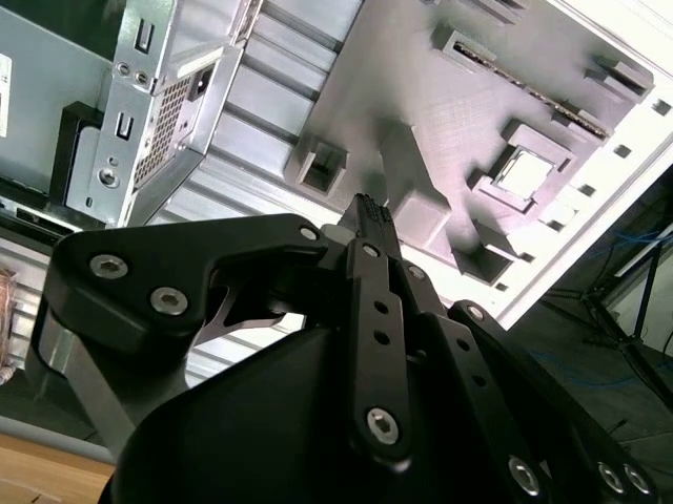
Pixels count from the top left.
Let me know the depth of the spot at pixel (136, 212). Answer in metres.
About 0.25 m
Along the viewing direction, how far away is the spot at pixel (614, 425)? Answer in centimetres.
About 187 cm
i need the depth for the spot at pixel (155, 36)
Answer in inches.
About 6 in
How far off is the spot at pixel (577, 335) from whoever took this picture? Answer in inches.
About 60 in
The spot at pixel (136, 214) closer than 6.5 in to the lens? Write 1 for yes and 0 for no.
0
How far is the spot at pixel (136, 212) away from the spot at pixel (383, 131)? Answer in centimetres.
About 19 cm
